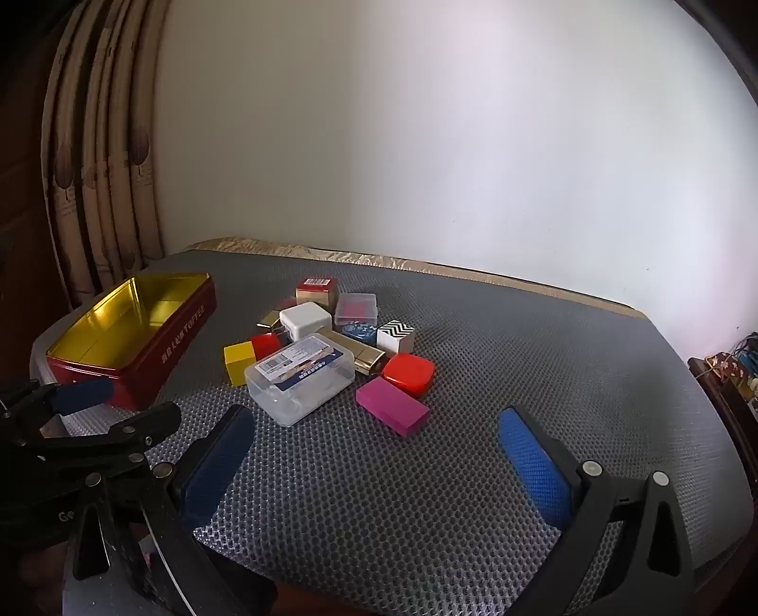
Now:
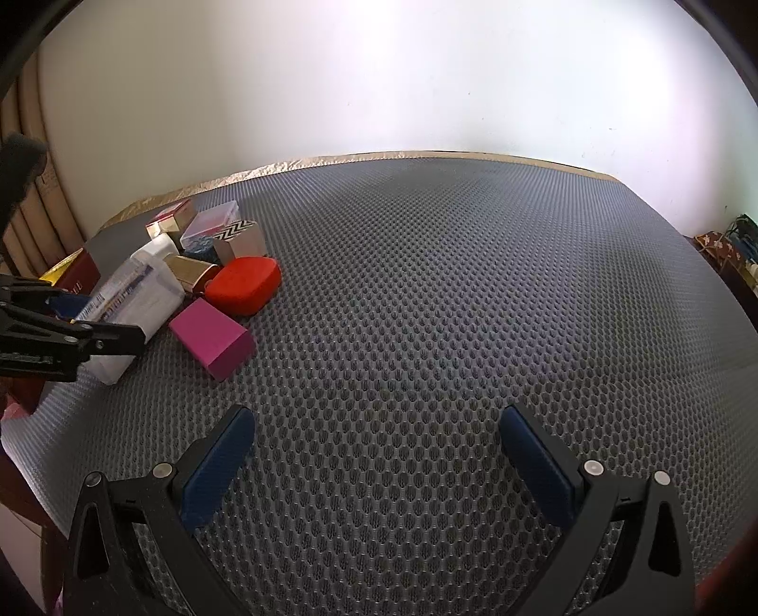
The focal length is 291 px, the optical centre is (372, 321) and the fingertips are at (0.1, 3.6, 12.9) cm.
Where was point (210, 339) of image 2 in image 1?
[404, 411]
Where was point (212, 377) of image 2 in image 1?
[399, 435]
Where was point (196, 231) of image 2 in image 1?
[349, 313]
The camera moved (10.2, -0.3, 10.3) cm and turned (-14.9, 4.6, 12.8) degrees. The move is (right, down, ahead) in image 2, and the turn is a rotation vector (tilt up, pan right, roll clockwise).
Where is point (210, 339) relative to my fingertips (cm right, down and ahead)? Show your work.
Same point in image 1: (404, 411)
Lens distortion: too large to triangulate
Depth by eye ~ 13.7 cm
Right of the camera ~ -8.6 cm
Down from the camera ~ 1.0 cm
From the fingertips = (right, down, depth) - fingertips = (-8.6, 1.0, 13.7) - (0.1, 3.6, 12.9) = (-8.7, -2.6, 0.8) cm
Between the fingers? no
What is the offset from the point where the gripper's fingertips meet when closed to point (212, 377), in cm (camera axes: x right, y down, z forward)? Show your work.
Same point in image 1: (399, 435)
Lens distortion: too large to triangulate
Depth by eye ~ 13.6 cm
Right of the camera ~ -8.5 cm
Down from the camera ~ 3.0 cm
From the fingertips = (right, down, depth) - fingertips = (-8.5, 3.0, 13.6) - (0.1, 3.6, 12.9) = (-8.6, -0.6, 0.7) cm
Between the fingers? no
